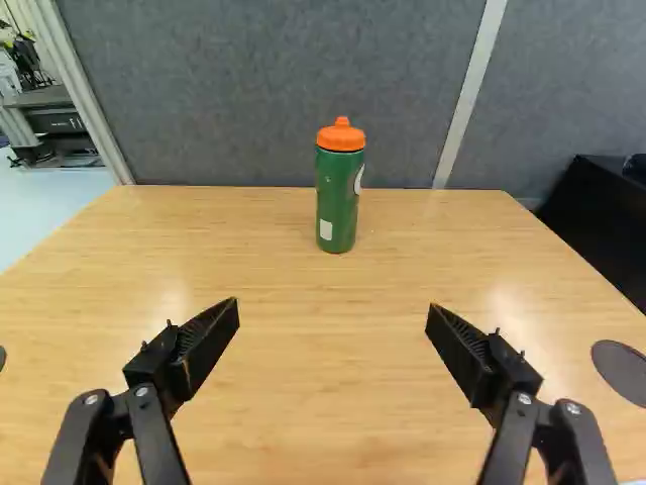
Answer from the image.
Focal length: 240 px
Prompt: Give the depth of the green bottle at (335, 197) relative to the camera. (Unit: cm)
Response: 36.5 cm.

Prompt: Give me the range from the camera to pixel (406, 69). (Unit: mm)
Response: 503 mm.

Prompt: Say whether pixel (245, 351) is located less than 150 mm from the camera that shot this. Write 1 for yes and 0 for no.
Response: 0

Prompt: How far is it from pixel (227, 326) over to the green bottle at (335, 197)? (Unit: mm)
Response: 253 mm.

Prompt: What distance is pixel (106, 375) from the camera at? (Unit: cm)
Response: 26.8 cm.

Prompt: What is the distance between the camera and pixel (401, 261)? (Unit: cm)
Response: 43.1 cm.

